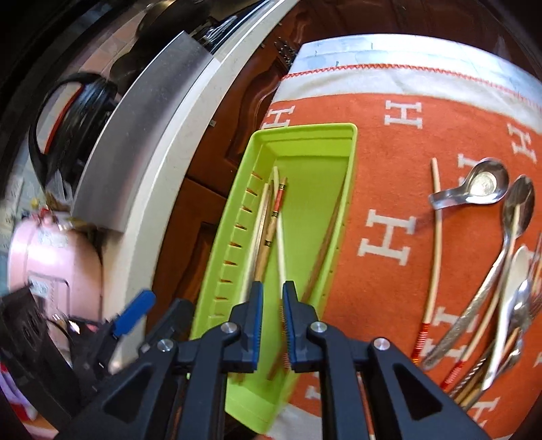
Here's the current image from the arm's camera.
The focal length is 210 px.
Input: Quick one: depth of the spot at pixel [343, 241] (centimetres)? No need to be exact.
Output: The depth is 18 centimetres.
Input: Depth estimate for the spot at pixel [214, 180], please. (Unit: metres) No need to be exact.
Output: Around 0.32 metres.
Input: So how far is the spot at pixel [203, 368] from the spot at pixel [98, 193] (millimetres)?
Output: It comes to 268 millimetres.
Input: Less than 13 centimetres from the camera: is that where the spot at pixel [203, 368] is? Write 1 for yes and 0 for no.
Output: 1
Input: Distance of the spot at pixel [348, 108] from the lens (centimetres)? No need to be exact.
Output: The depth is 21 centimetres.
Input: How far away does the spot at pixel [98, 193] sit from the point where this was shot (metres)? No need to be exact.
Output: Around 0.20 metres.
